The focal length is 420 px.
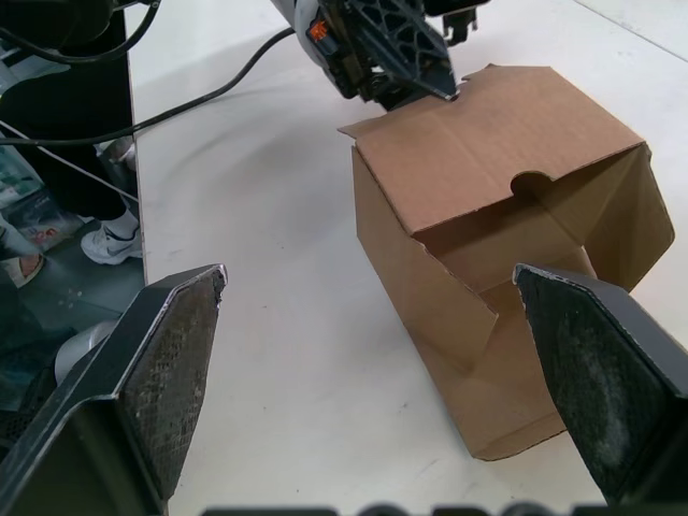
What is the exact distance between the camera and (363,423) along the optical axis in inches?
7.76

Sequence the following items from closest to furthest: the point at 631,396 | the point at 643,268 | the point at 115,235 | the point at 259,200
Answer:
the point at 631,396 → the point at 643,268 → the point at 259,200 → the point at 115,235

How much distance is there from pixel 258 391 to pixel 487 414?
0.365 feet

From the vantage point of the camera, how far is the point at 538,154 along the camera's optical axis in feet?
0.56

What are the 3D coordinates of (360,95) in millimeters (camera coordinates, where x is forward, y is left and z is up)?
(224, -12, 87)

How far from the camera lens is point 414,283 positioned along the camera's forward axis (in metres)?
0.18

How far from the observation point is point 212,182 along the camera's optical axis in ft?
1.02

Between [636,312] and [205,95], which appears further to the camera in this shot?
[205,95]

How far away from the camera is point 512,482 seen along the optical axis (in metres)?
0.17

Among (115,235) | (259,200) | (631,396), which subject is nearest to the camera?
(631,396)

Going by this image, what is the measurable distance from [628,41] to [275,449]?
1.247 feet

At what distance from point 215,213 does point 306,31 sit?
0.14m

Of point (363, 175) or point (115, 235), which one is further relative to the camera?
point (115, 235)

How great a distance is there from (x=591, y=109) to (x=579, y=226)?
6.2 cm

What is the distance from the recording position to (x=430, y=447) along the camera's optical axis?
186mm

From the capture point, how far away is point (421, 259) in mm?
165

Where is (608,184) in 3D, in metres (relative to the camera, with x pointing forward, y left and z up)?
(0.185, -0.123, 0.033)

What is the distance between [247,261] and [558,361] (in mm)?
208

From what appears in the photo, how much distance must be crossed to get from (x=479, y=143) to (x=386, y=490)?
0.509 feet

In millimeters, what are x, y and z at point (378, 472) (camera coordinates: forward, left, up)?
(184, -19, -96)

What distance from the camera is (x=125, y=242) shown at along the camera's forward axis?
1232 mm

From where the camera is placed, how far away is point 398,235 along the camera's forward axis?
0.583 feet

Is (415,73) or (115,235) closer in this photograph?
(415,73)
